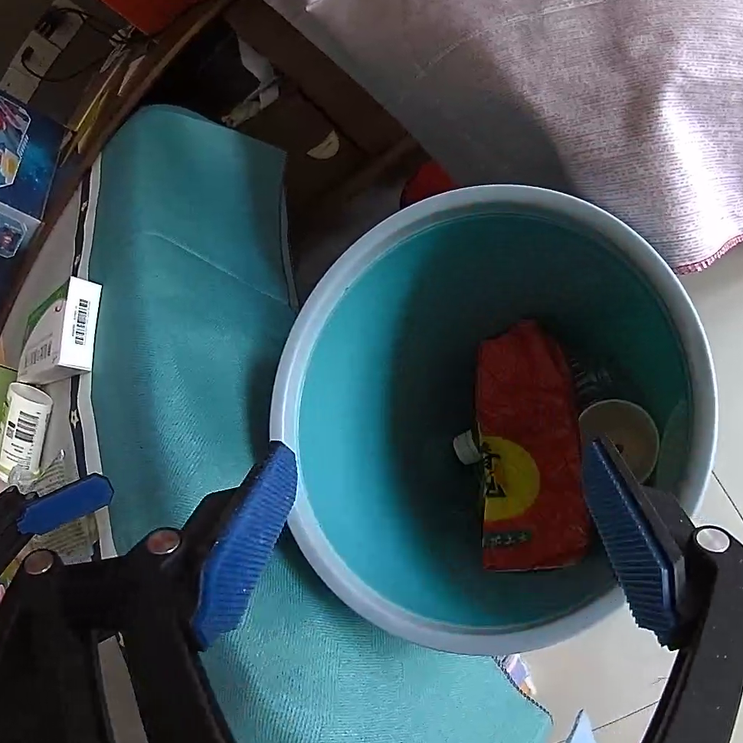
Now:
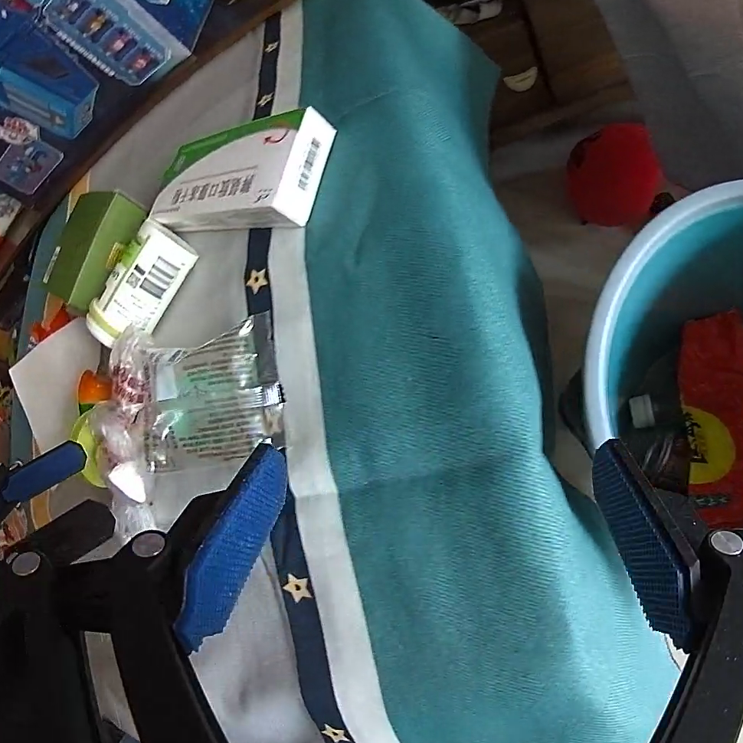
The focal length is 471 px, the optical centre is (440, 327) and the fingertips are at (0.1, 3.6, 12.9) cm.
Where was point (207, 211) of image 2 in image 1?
[39, 371]
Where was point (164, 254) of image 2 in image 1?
[23, 409]
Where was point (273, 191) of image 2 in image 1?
[59, 353]
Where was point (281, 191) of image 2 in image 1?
[63, 352]
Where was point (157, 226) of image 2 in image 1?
[19, 386]
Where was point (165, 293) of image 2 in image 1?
[34, 438]
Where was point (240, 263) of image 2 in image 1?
[68, 406]
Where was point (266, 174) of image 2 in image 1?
[55, 339]
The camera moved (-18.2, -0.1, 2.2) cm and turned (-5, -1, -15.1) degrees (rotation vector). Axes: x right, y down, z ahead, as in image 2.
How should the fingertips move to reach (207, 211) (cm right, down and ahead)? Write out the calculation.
In image 1: (39, 371)
Lens distortion: too large to triangulate
Estimated depth ≈ 27.2 cm
Right of the camera ≈ -15.1 cm
Down from the camera ≈ -7.5 cm
From the fingertips = (right, down, depth) - fingertips = (-15.1, -7.5, 27.2) - (0.1, 3.6, 12.9) = (-15.2, -11.1, 14.3) cm
Is that point where the fingertips would close? no
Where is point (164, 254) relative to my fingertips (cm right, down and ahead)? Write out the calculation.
In image 1: (23, 409)
Lens distortion: too large to triangulate
Estimated depth ≈ 27.5 cm
Right of the camera ≈ -18.5 cm
Down from the camera ≈ -4.9 cm
From the fingertips = (right, down, depth) - fingertips = (-18.5, -4.9, 27.5) - (0.1, 3.6, 12.9) = (-18.6, -8.5, 14.6) cm
Is that point where the fingertips would close? no
